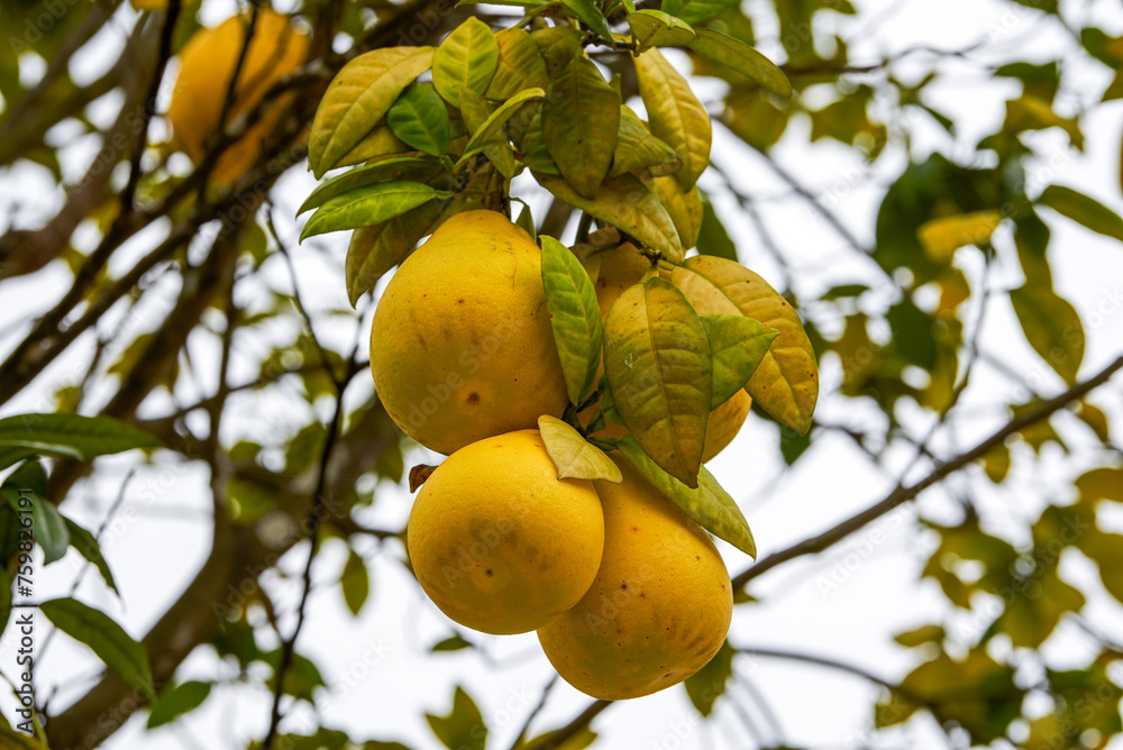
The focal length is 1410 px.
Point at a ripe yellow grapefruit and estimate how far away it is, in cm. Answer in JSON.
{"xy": [467, 337], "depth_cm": 70.2}
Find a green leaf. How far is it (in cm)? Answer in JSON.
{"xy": [660, 375], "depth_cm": 69.0}
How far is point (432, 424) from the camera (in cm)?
72.6
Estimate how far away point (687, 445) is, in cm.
67.7
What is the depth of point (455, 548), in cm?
67.6
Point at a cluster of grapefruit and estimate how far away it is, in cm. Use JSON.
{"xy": [509, 481], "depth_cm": 67.3}
